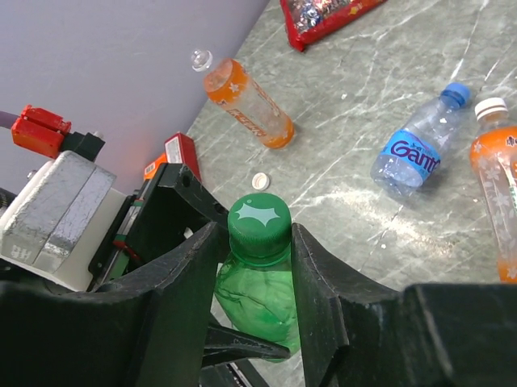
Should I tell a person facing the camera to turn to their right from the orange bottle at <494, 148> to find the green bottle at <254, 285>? yes
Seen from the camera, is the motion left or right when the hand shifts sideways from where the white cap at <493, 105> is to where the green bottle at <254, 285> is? left
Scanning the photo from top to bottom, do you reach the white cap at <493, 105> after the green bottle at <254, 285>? no
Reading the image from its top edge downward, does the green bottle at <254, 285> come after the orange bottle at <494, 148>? yes
